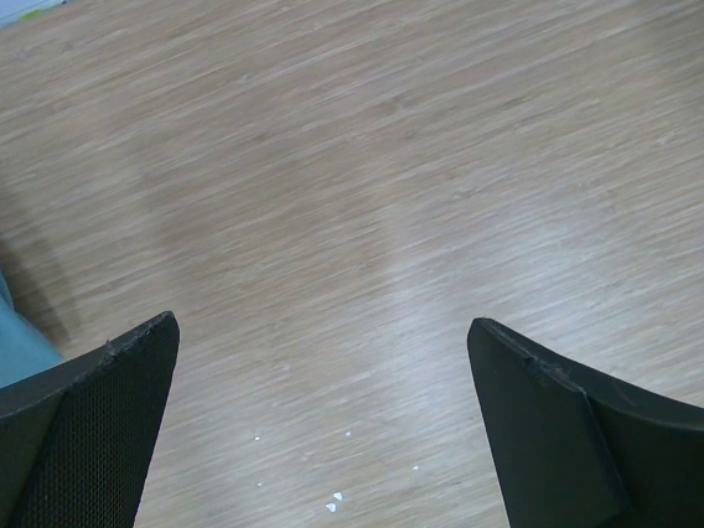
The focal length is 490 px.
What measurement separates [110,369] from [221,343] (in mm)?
279

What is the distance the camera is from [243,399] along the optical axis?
1.234 ft

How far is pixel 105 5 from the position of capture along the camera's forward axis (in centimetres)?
35.9

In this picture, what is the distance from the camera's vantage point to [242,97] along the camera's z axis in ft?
1.196

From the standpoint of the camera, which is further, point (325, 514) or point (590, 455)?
point (325, 514)

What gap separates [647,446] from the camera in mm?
69

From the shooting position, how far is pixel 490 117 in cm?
37.0

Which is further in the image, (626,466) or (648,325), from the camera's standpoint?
(648,325)

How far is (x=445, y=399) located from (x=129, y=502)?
30.0 cm

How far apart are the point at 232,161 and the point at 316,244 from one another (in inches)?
3.53

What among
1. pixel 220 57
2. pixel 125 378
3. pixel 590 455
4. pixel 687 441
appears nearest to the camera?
pixel 687 441

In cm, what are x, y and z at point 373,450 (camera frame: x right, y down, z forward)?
(1.7, 14.6, 38.0)

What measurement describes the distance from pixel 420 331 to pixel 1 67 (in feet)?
1.240

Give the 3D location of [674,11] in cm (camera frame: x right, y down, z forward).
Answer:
(24.2, -18.9, 36.9)

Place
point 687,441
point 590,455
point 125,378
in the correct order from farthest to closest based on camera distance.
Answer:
1. point 125,378
2. point 590,455
3. point 687,441

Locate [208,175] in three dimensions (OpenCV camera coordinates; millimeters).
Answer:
(-109, -67, 367)

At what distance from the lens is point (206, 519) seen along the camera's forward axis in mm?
380

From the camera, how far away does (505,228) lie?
14.73 inches

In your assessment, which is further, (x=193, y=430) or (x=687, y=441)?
(x=193, y=430)

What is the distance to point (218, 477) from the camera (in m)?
0.379

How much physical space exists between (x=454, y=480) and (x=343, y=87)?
31.6 centimetres

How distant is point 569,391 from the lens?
0.090m

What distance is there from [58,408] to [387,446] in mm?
330
